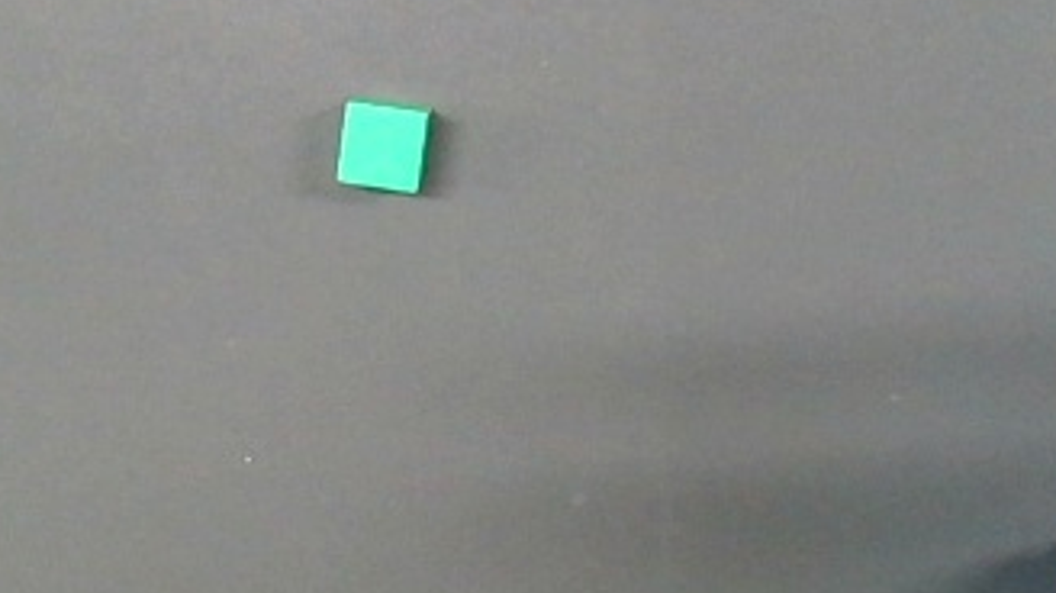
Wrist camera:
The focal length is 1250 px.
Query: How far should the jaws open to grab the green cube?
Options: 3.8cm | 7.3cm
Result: 3.8cm
